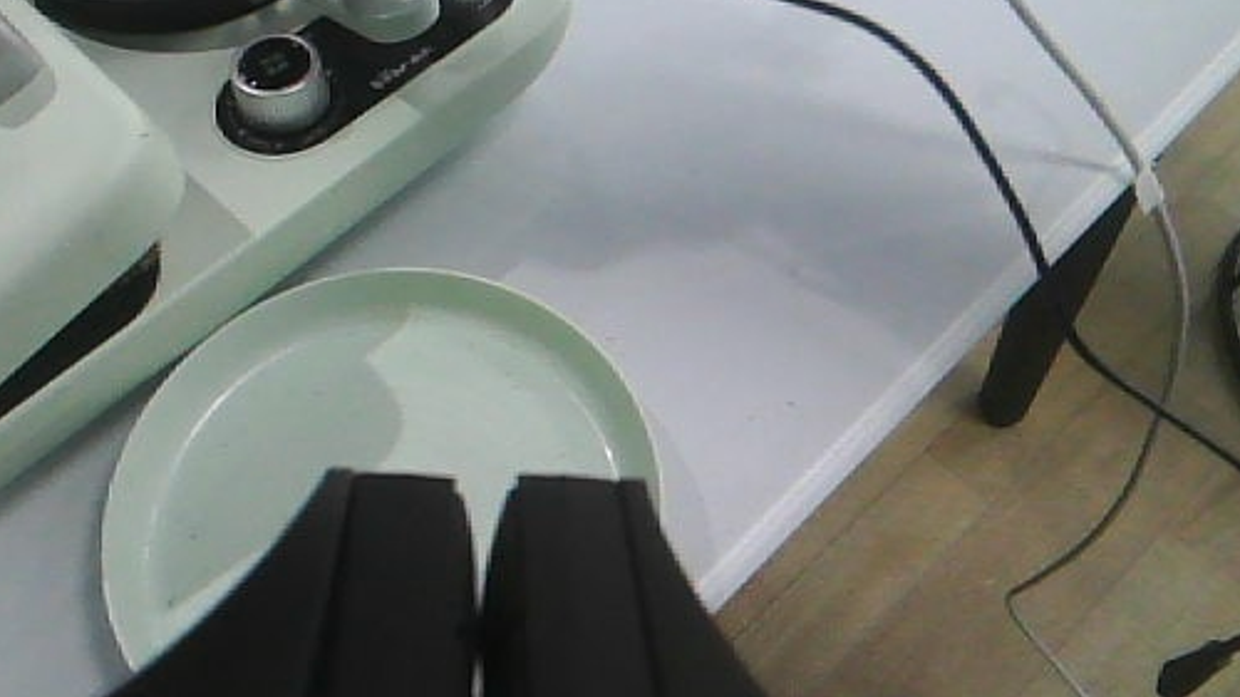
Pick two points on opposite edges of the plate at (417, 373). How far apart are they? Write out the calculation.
Actual span ≈ 17.4 cm
Opposite edges: (106, 513), (598, 352)
Span in pixels = √((598 − 106)² + (513 − 352)²) = 518 px
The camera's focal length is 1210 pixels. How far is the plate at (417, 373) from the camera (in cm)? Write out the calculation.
Distance from the camera = focal length × actual span / span in pixels = 1210 × 17.4 / 518 = 40.6 cm
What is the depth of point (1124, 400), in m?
1.302
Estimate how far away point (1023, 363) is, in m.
1.186
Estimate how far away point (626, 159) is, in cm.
50.2
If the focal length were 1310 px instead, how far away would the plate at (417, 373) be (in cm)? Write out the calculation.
Distance from the camera = focal length × actual span / span in pixels = 1310 × 17.4 / 518 = 44.0 cm
